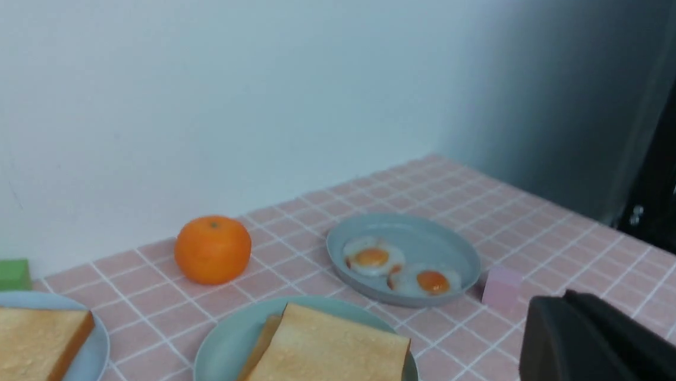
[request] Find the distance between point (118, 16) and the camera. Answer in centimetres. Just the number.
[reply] 50
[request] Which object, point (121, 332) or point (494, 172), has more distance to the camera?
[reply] point (494, 172)
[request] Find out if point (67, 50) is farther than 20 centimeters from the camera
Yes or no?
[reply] yes
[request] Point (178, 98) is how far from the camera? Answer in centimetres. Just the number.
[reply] 58
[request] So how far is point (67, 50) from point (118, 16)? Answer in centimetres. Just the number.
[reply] 5
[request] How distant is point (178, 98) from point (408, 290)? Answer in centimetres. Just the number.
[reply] 33
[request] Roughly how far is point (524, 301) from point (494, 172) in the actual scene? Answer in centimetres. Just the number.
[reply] 61
